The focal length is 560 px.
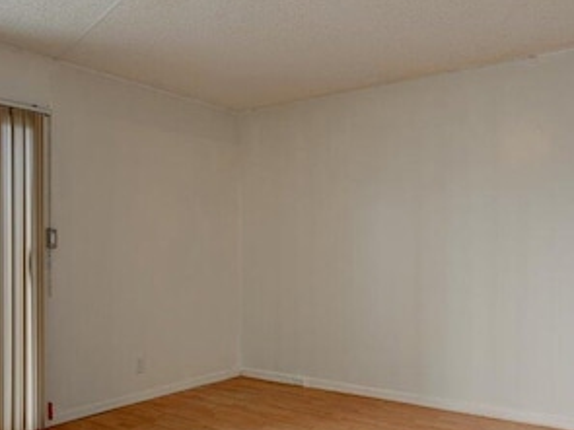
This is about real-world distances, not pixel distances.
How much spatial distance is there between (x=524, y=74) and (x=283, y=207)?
2286 millimetres

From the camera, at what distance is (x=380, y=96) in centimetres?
527

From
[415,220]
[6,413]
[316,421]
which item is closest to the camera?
[6,413]

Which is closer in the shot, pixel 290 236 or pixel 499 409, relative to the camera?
pixel 499 409

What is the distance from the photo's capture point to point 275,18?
3658 millimetres

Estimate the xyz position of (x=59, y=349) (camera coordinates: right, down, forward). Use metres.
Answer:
(-1.73, 1.02, 3.96)

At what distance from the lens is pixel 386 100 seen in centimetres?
525

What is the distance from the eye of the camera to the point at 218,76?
4802 millimetres

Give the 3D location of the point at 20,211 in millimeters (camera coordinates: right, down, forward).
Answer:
(-1871, -31, 3664)

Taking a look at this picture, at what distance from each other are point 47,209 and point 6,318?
87 cm

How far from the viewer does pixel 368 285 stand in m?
5.23

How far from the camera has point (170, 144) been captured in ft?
16.9

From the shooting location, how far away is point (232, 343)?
19.0 feet

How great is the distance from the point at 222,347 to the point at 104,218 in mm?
1992

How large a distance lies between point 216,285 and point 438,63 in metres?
2.80

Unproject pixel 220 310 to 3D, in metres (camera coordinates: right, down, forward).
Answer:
(-0.70, 0.98, 5.66)

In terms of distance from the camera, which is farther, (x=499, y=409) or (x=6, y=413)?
(x=499, y=409)

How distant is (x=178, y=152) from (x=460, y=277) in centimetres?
268

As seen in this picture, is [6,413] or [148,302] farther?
[148,302]

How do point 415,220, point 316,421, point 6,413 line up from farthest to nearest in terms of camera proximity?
point 415,220 > point 316,421 > point 6,413

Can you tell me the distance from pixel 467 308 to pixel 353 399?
1.23m

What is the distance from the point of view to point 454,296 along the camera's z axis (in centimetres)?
488

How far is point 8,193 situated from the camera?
141 inches
